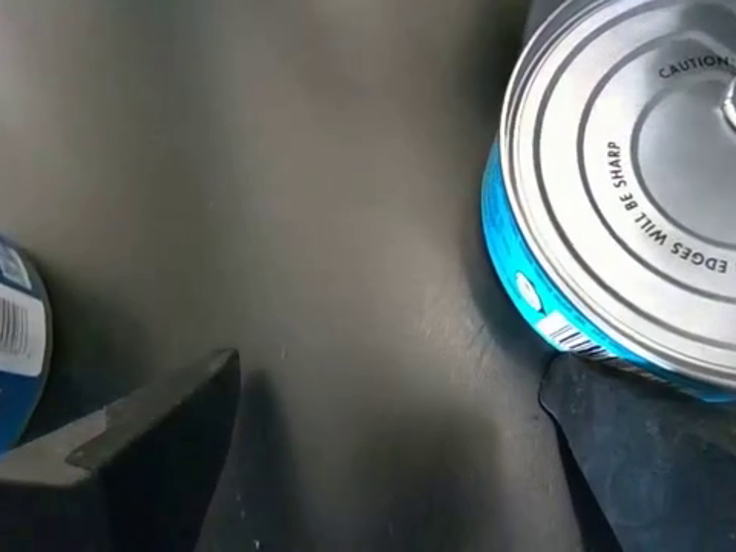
Prompt: How much distance separates the camera from the point at x=635, y=144 in centimetres? Number only.
Response: 8.9

Prompt: Is it the point at x=712, y=223 or the point at x=236, y=83 that's closer to the camera?
Response: point at x=712, y=223

Prompt: Which is farther from the spot the photo was taken from, the point at x=393, y=405 or the point at x=66, y=508?
Response: point at x=393, y=405

Prompt: What's the spatial distance between the point at x=220, y=469 and the point at x=236, y=83 in centimetres? Number only.
Response: 9.8

